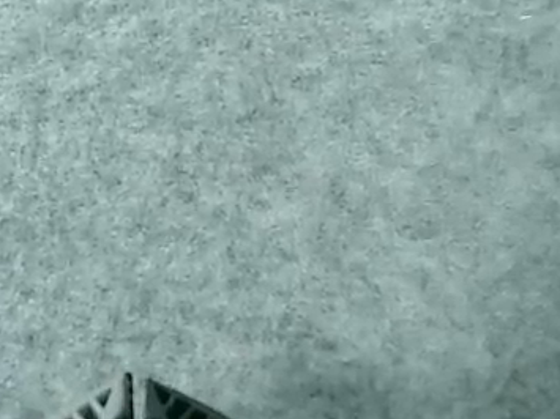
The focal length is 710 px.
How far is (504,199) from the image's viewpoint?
0.607 ft

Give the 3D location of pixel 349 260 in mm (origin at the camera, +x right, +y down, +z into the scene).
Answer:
(18, 13, 183)

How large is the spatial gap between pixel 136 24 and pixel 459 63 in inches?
3.96

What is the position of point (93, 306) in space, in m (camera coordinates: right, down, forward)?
(-0.050, 0.026, 0.188)

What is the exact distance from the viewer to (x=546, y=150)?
19.0 centimetres

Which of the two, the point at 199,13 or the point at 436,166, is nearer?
the point at 436,166

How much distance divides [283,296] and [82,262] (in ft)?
0.191

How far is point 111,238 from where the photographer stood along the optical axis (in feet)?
0.645

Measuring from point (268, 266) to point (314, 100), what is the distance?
0.172 ft

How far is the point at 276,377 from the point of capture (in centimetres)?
17.1

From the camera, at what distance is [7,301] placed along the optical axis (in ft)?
0.633

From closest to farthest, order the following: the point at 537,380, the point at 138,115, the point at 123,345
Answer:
the point at 537,380, the point at 123,345, the point at 138,115

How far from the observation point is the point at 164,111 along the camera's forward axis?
213 millimetres

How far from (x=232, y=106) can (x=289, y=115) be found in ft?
0.057

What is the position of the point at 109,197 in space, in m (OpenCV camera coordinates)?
(-0.049, -0.004, 0.202)

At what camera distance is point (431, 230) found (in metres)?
0.184

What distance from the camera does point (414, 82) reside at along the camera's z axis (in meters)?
0.206

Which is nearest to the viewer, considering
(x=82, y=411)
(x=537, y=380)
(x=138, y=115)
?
(x=82, y=411)

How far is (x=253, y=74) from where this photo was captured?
21.5 cm

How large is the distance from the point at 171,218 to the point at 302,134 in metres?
0.043

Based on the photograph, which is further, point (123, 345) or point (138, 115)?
point (138, 115)

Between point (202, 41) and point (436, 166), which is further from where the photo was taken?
point (202, 41)

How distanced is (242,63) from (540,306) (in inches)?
4.25
